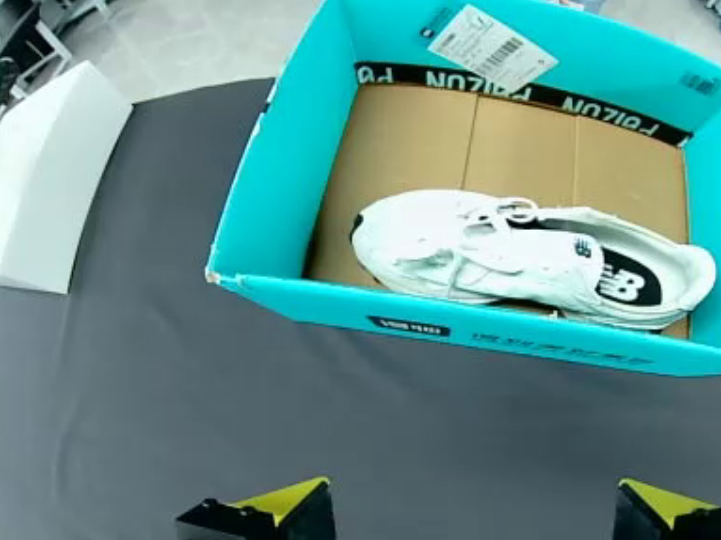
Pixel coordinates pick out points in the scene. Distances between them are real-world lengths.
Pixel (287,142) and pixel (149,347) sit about 27.9 centimetres from each other.
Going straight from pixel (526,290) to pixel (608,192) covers 19.7 centimetres.
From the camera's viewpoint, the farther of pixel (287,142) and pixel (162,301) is pixel (162,301).
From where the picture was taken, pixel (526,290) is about 25.4 centimetres away.
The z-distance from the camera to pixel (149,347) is 41.0 centimetres.
